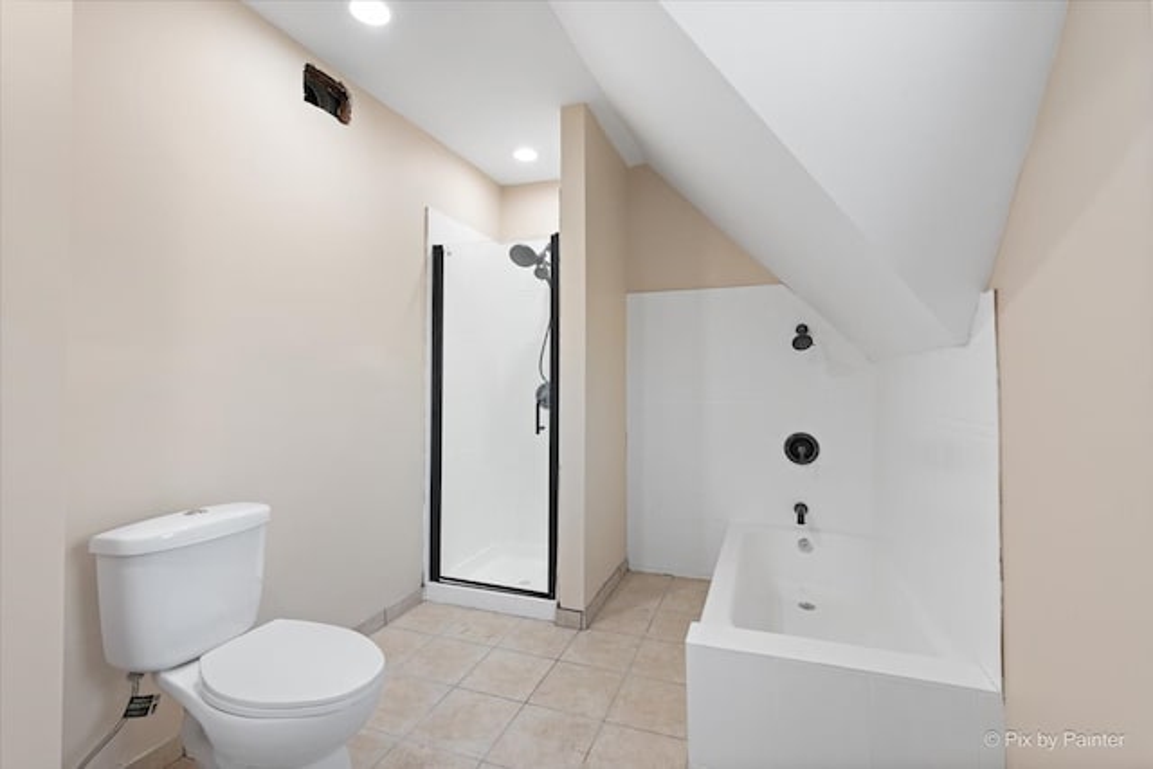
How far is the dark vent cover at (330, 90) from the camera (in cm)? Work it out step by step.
Edges: (305, 64), (348, 124)
True size ≈ 31.5 cm
Apparent size = sqrt((348 - 305)^2 + (124 - 64)^2) = 74 px
Focal length ≈ 520 px
Distance = focal length * true size / apparent size = 520 * 31.5 / 74 = 221.4 cm
